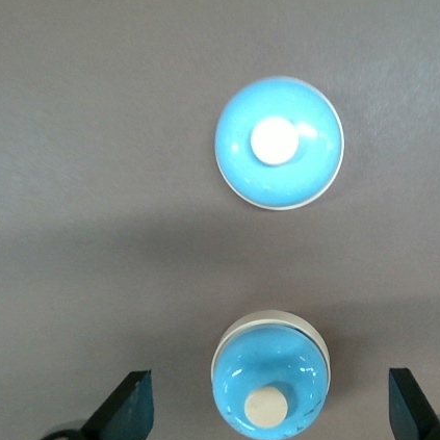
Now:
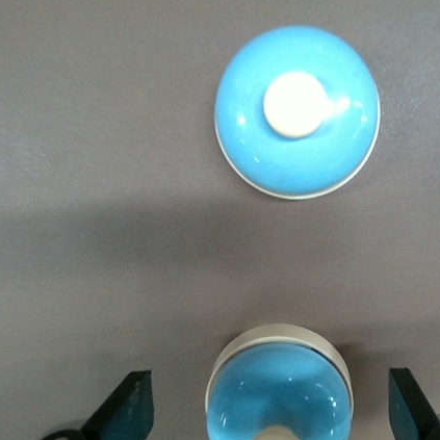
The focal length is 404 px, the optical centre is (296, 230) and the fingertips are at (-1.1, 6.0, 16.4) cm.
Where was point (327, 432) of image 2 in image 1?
[307, 394]
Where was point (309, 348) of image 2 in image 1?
[294, 329]
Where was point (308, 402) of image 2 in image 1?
[293, 370]
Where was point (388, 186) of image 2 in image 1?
[354, 197]
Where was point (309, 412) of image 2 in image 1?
[293, 378]
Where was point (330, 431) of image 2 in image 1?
[310, 394]
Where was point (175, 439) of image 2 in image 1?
[186, 407]
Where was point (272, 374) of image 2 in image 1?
[264, 349]
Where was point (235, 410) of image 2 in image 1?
[234, 378]
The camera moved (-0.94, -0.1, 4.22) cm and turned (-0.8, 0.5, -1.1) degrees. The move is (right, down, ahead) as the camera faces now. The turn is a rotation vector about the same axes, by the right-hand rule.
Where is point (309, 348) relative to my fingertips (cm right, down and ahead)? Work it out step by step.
Same point in image 1: (294, 329)
Lens distortion: small
Corrected for the turn = (294, 329) rotated by (0.8, -0.5, 1.1) degrees = (289, 323)
Shift in y = 323 - 348 = -25 px
Pixels from centre = 323 - 230 = 93 px
Depth = (focal length * move down - pixels from centre * move ahead) / shift = (404 * (-0.1) - 93 * 4.22) / (-25) = (-40.4 - 392.46) / (-25) = -432.86 / (-25) = 17.3 cm
Right of the camera = (x - centre x) * depth / focal length = (309 - 296) * 17.3 / 404 = 0.6 cm
Down from the camera = (y - centre y) * depth / focal length = (348 - 230) * 17.3 / 404 = 5.1 cm
From the fingertips = (right, down, depth) - fingertips = (0.6, 5.1, 17.3) - (-1.1, 6.0, 16.4) = (1.7, -0.9, 0.9) cm
Is that point where the fingertips would close? maybe
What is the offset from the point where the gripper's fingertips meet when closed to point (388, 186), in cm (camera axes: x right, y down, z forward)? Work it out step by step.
Same point in image 1: (354, 197)
Lens distortion: small
Corrected for the turn = (354, 197) rotated by (0.8, -0.5, 1.1) degrees = (351, 192)
Shift in x = 351 - 388 = -37 px
Pixels from centre = 351 - 296 = 55 px
Depth = (focal length * move right - pixels from centre * move ahead) / shift = (404 * (-0.94) - 55 * 4.22) / (-37) = (-379.76 - 232.1) / (-37) = -611.86 / (-37) = 16.5 cm
Right of the camera = (x - centre x) * depth / focal length = (388 - 296) * 16.5 / 404 = 3.8 cm
Down from the camera = (y - centre y) * depth / focal length = (186 - 230) * 16.5 / 404 = -1.8 cm
From the fingertips = (right, down, depth) - fingertips = (3.8, -1.8, 16.5) - (-1.1, 6.0, 16.4) = (4.9, -7.8, 0.1) cm
Is that point where the fingertips would close? no
